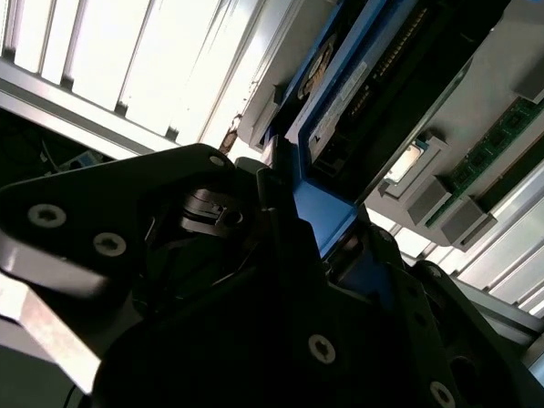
farther item, point [112, 206] vs the disk at pixel [379, 80] ... The disk at pixel [379, 80].
dist point [112, 206] to the disk at pixel [379, 80] ... 9 centimeters.
point [178, 158] observed depth ... 10 centimeters.
viewer distance to point [499, 141] ... 24 centimeters.
Distance (point [362, 190], point [385, 87]) ... 3 centimeters.
point [188, 252] z-depth ... 10 centimeters.
depth at point [362, 190] ... 12 centimeters.
